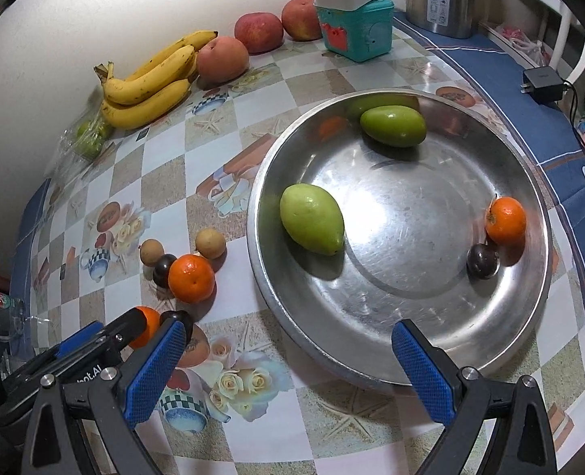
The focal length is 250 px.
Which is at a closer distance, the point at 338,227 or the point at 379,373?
the point at 379,373

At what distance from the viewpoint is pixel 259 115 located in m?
0.241

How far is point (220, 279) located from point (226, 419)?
0.376 ft

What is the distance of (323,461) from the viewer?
4.83 inches

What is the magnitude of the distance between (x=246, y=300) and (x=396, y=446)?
0.159 m

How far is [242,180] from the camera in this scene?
0.217 metres

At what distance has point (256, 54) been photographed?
30.2 centimetres

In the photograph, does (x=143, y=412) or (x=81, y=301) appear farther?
(x=81, y=301)

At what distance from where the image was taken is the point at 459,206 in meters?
0.166

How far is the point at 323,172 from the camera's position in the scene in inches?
7.82

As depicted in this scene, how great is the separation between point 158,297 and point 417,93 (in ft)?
0.970

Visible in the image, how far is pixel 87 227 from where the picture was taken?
26.2 cm

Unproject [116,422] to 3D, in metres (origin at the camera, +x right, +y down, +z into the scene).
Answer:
(-0.047, 0.048, 0.039)

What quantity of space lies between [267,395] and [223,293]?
3.35 inches

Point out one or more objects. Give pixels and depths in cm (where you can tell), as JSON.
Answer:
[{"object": "charger", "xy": [543, 83]}, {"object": "steel flask", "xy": [445, 1]}, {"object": "dark plum", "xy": [185, 315], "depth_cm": 17.4}, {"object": "steel plate", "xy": [409, 296], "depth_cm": 15.5}, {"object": "teal box", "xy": [355, 27]}]

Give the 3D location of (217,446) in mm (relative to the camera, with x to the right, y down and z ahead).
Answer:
(-60, 168, 141)

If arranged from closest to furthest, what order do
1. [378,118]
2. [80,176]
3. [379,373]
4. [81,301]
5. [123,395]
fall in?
[123,395]
[379,373]
[378,118]
[81,301]
[80,176]

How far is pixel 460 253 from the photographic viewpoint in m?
0.154
